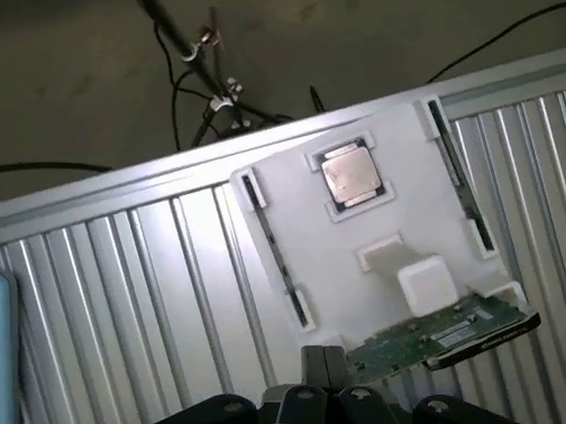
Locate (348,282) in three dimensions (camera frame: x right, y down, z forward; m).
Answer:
(0.058, 0.061, 0.388)

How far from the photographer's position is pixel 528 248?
0.395 m

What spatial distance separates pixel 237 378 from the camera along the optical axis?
40.1cm

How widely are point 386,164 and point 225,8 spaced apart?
3.460ft

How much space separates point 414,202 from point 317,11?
40.56 inches

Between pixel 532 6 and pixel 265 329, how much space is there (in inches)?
51.60

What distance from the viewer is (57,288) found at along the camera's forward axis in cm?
40.0

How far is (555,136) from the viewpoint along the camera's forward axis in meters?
0.392

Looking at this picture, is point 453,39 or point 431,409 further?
point 453,39

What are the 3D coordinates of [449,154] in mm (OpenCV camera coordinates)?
(141, -49, 367)

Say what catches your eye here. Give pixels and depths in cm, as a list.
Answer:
- ram [443,330]: 34.1 cm
- white tray [304,212]: 38.7 cm
- square silver processor chip [349,175]: 37.3 cm
- white block [425,283]: 24.6 cm

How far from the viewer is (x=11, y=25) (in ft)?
4.112

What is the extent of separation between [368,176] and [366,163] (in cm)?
1.2

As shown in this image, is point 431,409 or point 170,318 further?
point 170,318

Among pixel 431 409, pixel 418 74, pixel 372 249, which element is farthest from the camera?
pixel 418 74

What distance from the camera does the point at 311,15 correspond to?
124.5cm

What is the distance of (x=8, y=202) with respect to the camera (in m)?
0.398

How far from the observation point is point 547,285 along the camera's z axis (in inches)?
15.57
